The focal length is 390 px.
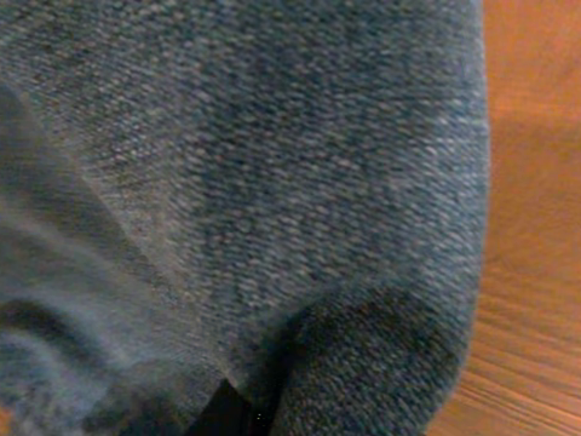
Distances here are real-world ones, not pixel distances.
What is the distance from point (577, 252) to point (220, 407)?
13.0 centimetres

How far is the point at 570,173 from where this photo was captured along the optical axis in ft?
0.433

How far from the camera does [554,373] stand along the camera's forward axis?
0.429 ft

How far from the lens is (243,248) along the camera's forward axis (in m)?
0.072

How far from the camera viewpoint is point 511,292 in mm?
138

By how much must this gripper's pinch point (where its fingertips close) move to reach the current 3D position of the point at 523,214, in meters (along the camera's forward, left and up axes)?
(0.043, -0.081, 0.035)

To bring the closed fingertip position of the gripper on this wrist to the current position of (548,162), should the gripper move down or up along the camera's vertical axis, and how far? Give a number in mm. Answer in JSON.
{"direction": "up", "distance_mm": 54}

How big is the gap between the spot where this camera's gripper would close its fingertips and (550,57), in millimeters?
136

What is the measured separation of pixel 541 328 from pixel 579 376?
1.8cm

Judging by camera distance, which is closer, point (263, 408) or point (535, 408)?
point (263, 408)

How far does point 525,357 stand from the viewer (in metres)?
0.135

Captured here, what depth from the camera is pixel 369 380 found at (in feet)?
0.213

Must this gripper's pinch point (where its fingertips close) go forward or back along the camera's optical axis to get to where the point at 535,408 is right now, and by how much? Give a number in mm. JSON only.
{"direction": "forward", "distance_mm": 38}

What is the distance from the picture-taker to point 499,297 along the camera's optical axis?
0.459ft

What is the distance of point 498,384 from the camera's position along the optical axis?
13.9cm

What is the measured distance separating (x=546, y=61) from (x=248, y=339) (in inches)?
5.63

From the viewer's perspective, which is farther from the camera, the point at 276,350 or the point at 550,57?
the point at 550,57

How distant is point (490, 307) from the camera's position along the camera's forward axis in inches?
5.55

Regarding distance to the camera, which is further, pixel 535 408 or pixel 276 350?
pixel 535 408

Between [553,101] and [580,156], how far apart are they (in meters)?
0.022

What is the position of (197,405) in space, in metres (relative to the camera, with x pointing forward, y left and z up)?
(0.191, 0.045, -0.091)

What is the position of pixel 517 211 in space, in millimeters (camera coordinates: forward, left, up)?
(139, -83, 2)

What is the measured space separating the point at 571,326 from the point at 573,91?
0.268 feet

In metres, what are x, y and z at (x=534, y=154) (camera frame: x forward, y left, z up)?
(0.137, -0.088, 0.023)
